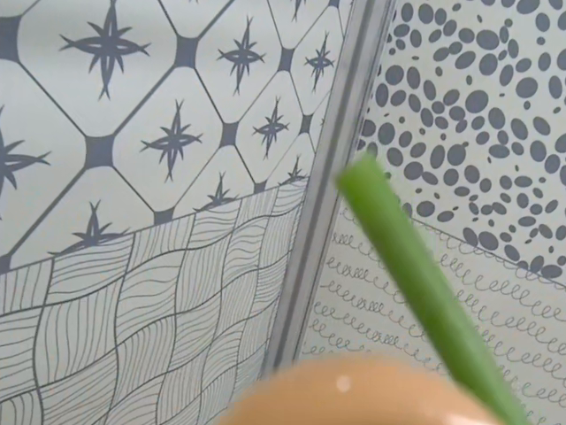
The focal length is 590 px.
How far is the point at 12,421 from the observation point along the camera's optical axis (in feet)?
1.241

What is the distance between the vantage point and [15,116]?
319 mm

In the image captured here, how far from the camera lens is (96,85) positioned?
35.8 cm

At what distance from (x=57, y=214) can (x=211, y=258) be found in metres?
0.185

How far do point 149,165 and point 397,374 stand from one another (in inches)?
15.17

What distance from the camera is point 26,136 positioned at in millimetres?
327

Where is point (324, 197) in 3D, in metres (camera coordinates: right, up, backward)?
(0.049, 0.012, -0.663)

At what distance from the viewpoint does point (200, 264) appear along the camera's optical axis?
51.6cm

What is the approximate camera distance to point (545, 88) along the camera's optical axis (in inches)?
21.74

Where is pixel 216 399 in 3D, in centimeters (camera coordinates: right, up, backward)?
(-6.9, -19.2, -63.7)

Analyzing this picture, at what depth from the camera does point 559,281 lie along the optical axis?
56.9 cm

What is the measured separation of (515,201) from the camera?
22.88 inches

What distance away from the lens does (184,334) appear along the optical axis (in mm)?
532

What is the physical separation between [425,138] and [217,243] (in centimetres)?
24.3

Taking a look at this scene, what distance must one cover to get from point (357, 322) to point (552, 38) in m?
0.349

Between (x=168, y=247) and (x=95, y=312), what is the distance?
0.243ft

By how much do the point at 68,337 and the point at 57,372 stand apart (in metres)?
0.023

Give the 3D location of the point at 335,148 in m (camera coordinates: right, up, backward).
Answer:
(0.060, 0.060, -0.649)
